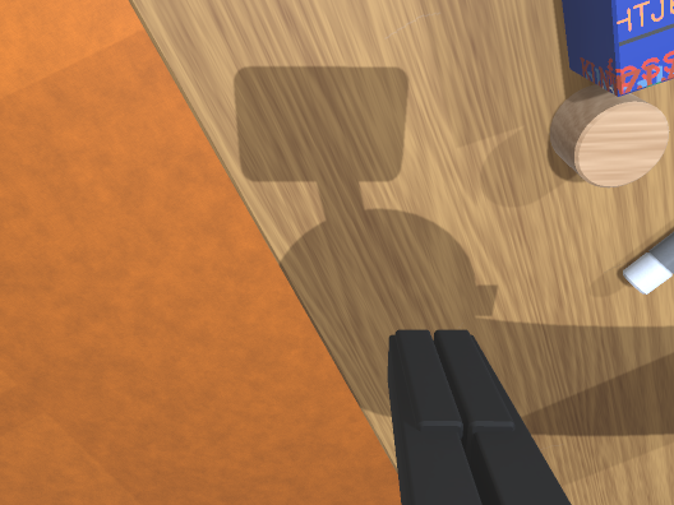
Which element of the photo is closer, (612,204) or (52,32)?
(612,204)

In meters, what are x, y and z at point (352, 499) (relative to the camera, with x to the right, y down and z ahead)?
(0.055, 0.874, 1.879)

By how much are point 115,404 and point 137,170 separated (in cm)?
80.5

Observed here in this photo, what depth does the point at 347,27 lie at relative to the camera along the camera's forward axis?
17.0cm

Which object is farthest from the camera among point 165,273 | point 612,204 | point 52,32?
point 165,273

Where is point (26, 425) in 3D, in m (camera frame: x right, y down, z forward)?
(-0.975, 0.540, 1.617)

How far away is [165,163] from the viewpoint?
3.793 ft

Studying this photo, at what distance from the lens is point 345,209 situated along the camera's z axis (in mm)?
208

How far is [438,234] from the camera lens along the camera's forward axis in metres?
0.216

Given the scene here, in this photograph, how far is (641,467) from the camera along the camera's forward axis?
306 mm

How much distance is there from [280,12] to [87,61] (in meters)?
1.039

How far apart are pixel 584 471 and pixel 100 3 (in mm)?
1080

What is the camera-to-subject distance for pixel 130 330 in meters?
1.421

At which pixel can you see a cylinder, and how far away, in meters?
(609, 135), 0.170 meters

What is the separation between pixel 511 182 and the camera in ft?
0.669

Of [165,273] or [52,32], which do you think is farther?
[165,273]

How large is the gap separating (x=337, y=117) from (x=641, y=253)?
143 mm

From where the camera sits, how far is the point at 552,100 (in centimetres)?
18.6
